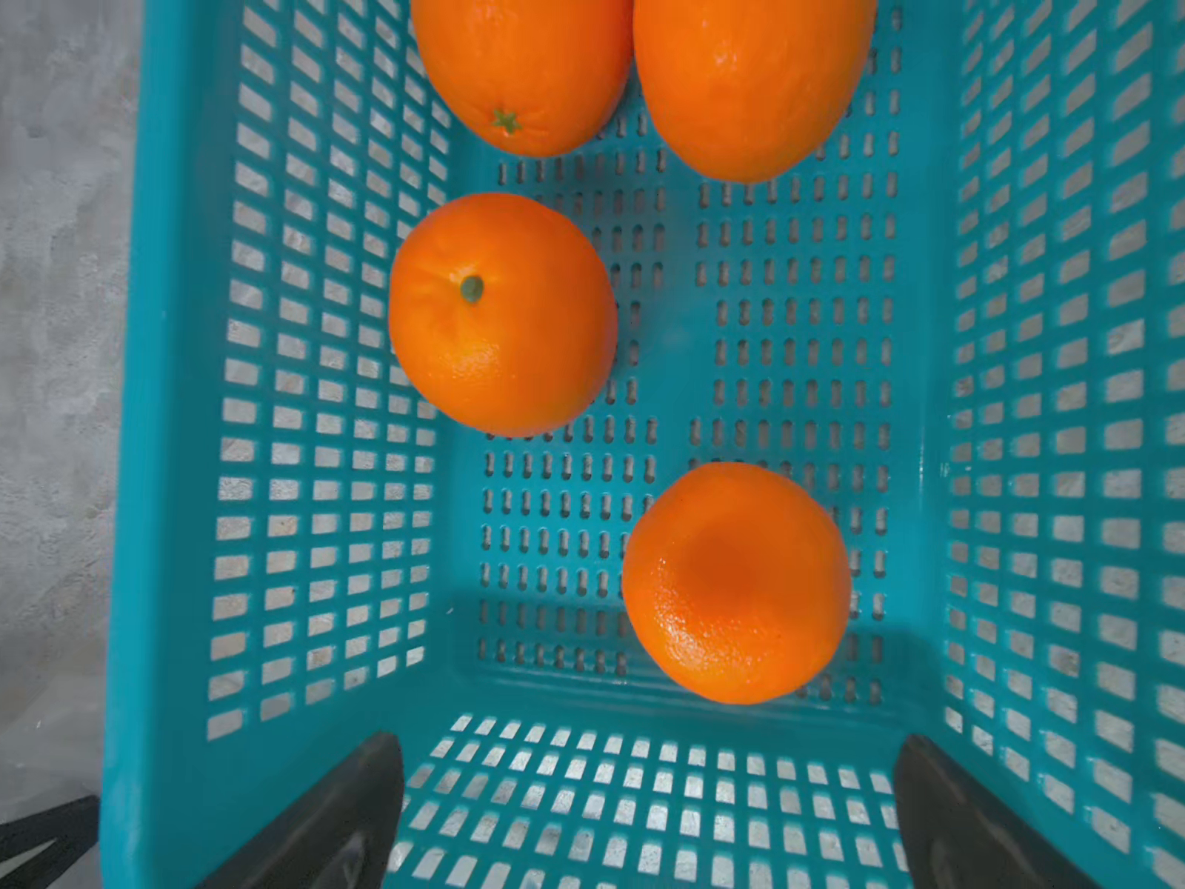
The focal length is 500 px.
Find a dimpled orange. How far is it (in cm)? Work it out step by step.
Pixel: (737, 580)
Opposite edges: (659, 666), (819, 505)
Size in the image = √((819 − 659)² + (666 − 505)²) = 227 px
True size ≈ 6.8 cm
Depth = focal length × true size / size in the image = 500 × 6.8 / 227 = 15.0 cm
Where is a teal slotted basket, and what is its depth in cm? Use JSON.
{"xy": [170, 461], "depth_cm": 13.0}
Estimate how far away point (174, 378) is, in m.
0.13
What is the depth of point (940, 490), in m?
0.18
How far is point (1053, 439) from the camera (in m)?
0.14
